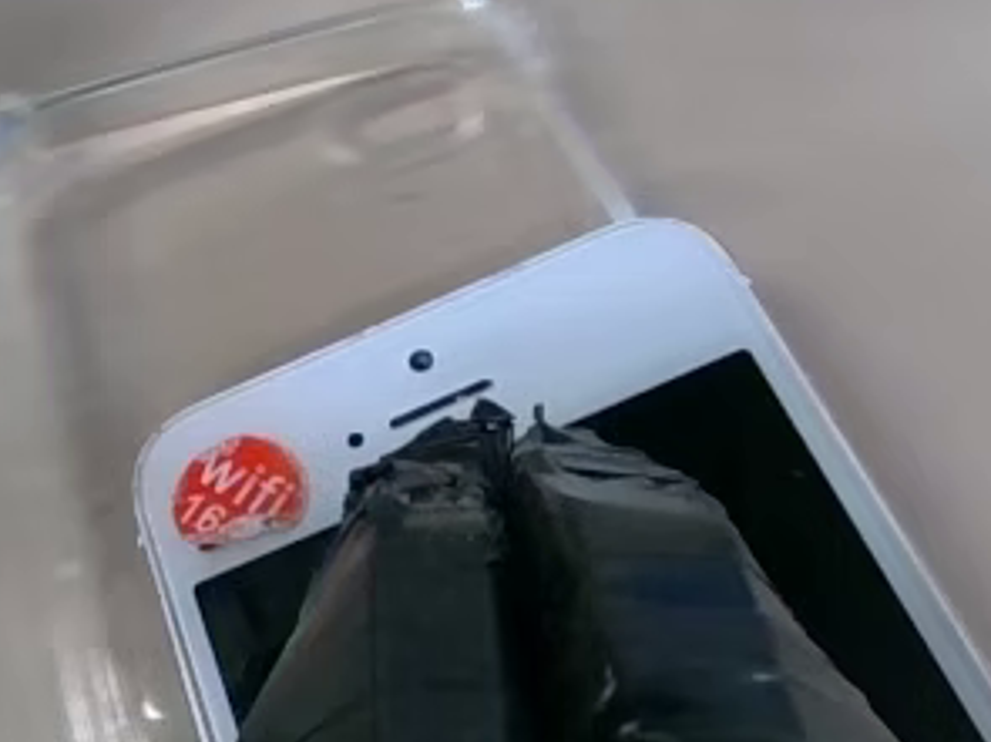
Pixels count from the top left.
- check: width of the red sticker < 3 centimeters? Return a boolean.
- True
